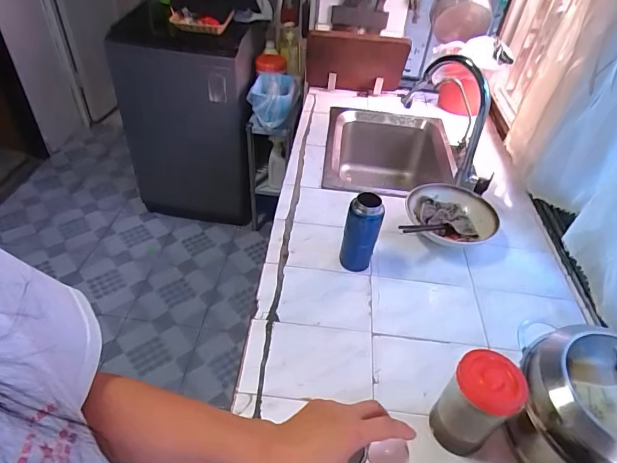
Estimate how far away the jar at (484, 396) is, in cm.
60.7
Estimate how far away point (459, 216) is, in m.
0.94
